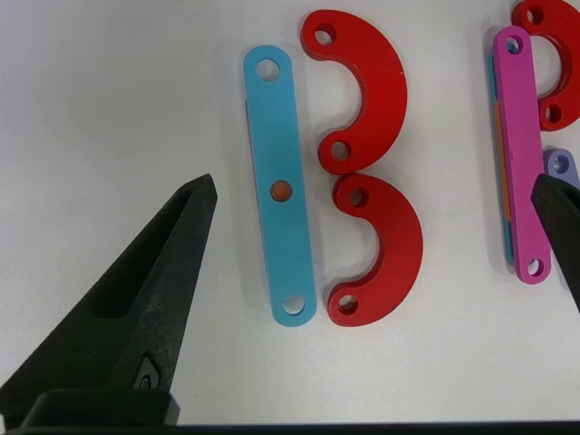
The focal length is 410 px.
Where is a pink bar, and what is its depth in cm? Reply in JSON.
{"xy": [514, 64], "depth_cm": 19.9}
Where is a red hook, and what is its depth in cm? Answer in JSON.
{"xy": [359, 48], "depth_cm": 18.2}
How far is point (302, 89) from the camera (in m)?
0.18
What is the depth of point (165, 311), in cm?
8.5
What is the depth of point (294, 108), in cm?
17.3
